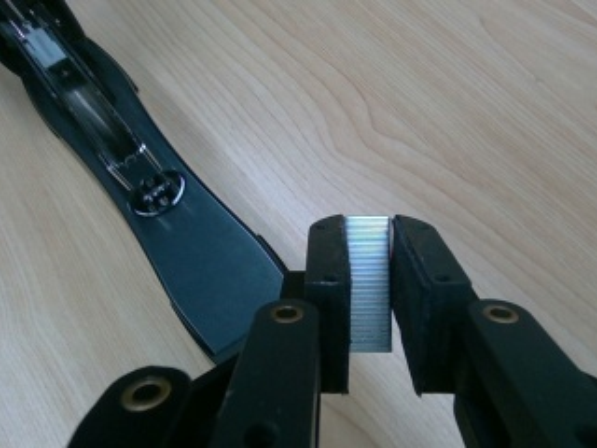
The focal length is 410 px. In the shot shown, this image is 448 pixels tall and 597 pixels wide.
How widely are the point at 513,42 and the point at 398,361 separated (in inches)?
8.13

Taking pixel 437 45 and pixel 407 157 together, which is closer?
pixel 407 157

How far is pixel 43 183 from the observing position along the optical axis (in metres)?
0.238

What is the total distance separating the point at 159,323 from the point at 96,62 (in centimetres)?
15.2

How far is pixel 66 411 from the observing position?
0.185 meters

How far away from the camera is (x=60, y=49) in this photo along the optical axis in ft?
0.716

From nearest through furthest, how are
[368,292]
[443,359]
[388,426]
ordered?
1. [443,359]
2. [368,292]
3. [388,426]

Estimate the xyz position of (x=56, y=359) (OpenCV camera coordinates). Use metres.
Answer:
(-0.110, 0.062, 0.195)

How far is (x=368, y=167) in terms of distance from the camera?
8.54 inches

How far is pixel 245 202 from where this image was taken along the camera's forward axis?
0.217m

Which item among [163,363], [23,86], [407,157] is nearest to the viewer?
[163,363]

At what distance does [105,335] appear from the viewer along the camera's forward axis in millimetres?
197

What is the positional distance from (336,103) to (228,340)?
145mm

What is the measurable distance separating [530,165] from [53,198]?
0.849 feet

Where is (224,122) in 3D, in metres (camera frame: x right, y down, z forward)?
(-0.042, -0.059, 0.241)

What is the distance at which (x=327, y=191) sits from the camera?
214 mm

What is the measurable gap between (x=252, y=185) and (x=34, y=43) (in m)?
0.133

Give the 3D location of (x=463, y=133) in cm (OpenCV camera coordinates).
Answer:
(9.2, -5.0, 21.8)

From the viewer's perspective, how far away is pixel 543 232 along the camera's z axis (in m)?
0.190

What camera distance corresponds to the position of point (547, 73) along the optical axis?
0.748ft

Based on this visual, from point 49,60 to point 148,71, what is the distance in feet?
0.196

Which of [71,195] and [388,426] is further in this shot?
[71,195]

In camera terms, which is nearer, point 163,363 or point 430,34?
point 163,363
